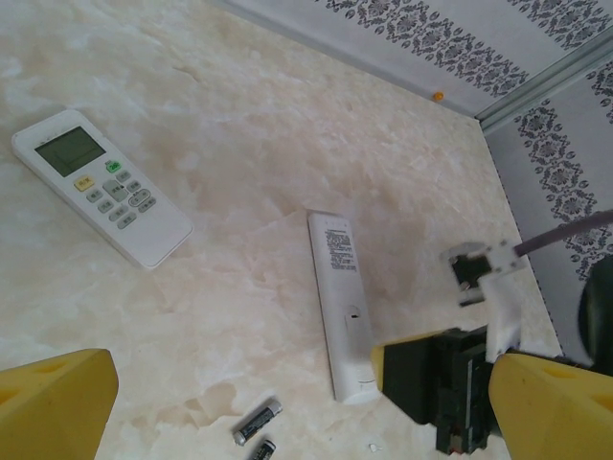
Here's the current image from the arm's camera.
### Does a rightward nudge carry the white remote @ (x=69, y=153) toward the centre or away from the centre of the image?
toward the centre

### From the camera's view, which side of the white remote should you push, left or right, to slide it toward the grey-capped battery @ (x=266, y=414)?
left

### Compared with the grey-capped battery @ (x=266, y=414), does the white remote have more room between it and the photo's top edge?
no

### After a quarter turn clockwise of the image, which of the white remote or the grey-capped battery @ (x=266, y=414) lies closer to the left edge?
the grey-capped battery

